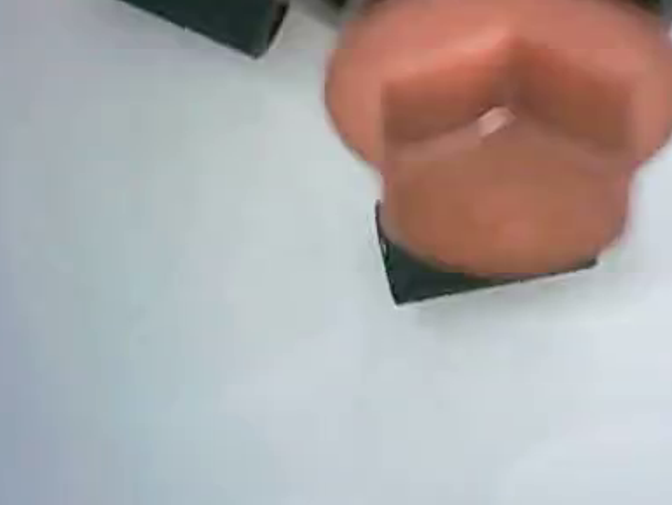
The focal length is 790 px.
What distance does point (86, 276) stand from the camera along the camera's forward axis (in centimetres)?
29.7

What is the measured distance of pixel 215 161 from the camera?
0.971 feet

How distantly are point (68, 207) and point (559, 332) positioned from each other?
0.190 meters

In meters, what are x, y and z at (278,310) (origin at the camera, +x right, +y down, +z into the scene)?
(-0.022, 0.022, 0.296)

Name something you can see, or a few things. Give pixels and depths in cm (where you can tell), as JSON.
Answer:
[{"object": "white sheet", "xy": [89, 409], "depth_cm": 29.8}, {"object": "copper bolt", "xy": [501, 131]}]

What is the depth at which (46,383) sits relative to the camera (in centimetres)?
29.8

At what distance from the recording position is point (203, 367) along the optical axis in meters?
0.297

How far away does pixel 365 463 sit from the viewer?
29.7 centimetres

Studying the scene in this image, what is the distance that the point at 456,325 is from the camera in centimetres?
29.6

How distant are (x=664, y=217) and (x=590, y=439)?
85 mm

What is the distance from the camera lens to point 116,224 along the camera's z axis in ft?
0.972

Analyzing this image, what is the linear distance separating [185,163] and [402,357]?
0.358 ft

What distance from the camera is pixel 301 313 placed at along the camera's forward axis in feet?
0.972

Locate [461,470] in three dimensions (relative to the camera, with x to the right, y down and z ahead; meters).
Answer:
(0.046, 0.080, 0.297)

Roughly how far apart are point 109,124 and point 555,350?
187 millimetres
